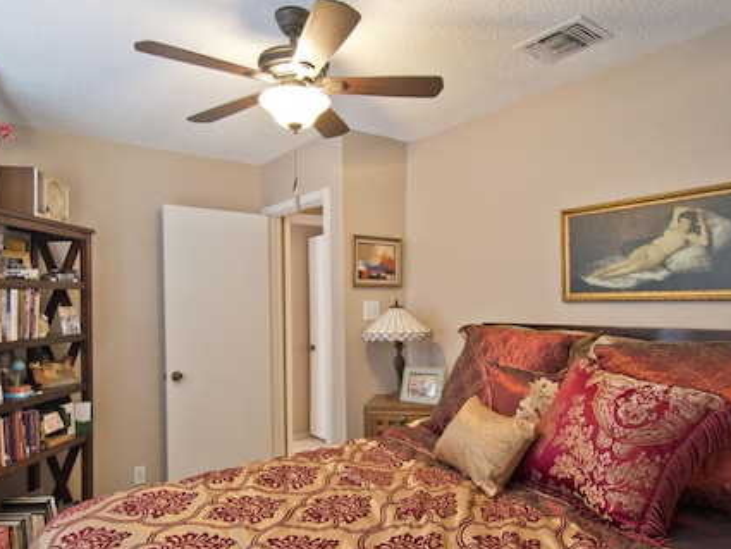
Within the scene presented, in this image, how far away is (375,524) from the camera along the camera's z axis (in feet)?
4.17

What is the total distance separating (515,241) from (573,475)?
1.49 metres

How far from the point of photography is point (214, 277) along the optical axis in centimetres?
336

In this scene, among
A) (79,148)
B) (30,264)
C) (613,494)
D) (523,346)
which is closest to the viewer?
(613,494)

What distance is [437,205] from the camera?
10.1 ft

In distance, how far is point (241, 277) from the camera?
347 centimetres

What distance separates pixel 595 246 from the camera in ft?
7.50

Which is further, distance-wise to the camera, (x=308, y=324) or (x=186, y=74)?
(x=308, y=324)

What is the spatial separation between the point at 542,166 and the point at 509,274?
0.58 meters

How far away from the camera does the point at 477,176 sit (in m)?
2.84

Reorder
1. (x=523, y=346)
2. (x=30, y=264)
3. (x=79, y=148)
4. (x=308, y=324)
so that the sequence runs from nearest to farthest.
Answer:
(x=523, y=346) → (x=30, y=264) → (x=79, y=148) → (x=308, y=324)

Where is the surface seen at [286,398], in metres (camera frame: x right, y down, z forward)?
(-0.62, 0.97, 3.71)

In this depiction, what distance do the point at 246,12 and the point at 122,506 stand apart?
1694mm

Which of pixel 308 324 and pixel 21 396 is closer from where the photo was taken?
pixel 21 396

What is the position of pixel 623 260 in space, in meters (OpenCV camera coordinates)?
(1.15, -0.05, 2.19)

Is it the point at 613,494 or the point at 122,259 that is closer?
the point at 613,494

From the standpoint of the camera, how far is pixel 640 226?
2.14 meters

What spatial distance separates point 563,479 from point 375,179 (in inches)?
86.2

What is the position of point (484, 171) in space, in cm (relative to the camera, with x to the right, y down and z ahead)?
(67, -57, 281)

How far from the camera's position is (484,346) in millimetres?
2156

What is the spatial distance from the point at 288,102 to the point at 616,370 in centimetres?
145

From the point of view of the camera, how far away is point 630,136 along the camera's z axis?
2210mm

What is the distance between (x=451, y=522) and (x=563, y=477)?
0.38 m
